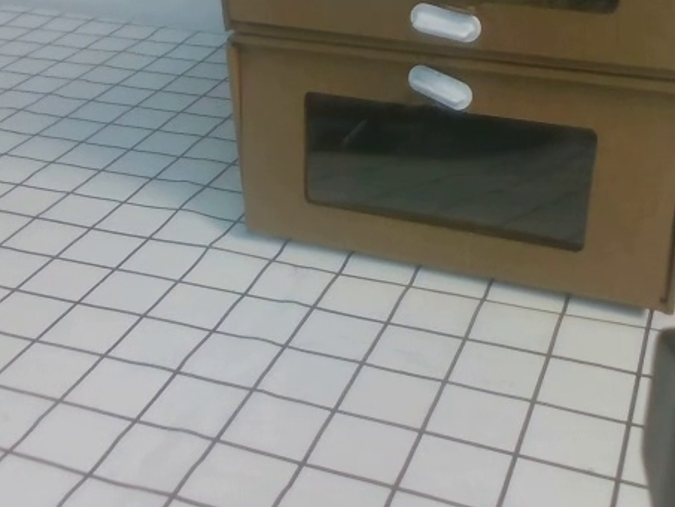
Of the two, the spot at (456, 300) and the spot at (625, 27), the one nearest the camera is the spot at (625, 27).
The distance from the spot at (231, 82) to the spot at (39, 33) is 0.552 meters.
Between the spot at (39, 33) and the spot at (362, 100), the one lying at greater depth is the spot at (39, 33).
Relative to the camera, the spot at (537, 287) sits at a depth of 0.555 meters.
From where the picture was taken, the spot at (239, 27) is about 0.547 meters away.
